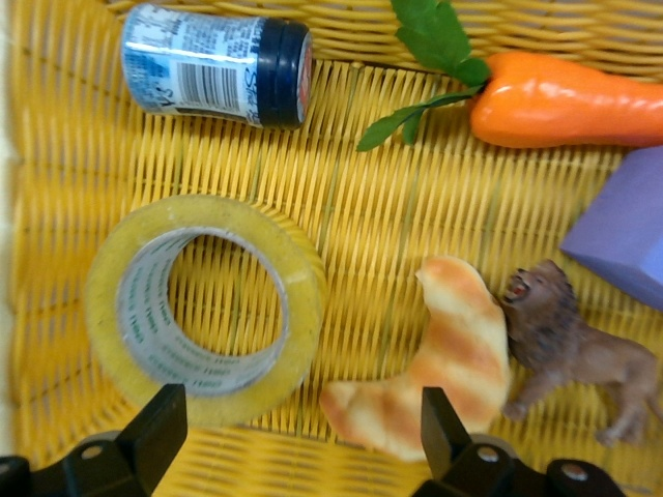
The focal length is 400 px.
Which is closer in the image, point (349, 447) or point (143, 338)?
point (143, 338)

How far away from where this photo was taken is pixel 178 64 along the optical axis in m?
0.174

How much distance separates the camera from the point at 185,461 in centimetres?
23.0

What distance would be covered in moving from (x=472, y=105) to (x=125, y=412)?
0.265 metres

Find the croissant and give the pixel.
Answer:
(435,380)

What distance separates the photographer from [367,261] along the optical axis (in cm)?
22.9

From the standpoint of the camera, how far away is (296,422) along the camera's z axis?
0.245 metres

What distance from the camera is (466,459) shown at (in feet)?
0.338

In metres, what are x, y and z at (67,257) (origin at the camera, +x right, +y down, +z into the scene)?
(-0.141, 0.004, 0.211)

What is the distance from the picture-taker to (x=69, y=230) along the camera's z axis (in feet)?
0.684

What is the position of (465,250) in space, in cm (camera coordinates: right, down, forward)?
(7.3, 0.0, 22.2)

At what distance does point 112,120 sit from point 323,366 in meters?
0.182

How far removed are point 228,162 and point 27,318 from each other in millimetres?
128

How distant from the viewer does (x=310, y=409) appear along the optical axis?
0.798ft

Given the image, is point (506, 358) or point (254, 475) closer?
point (506, 358)

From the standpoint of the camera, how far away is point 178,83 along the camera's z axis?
0.178 metres

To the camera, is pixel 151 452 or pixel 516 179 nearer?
pixel 151 452

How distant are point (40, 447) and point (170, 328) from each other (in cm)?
8.9
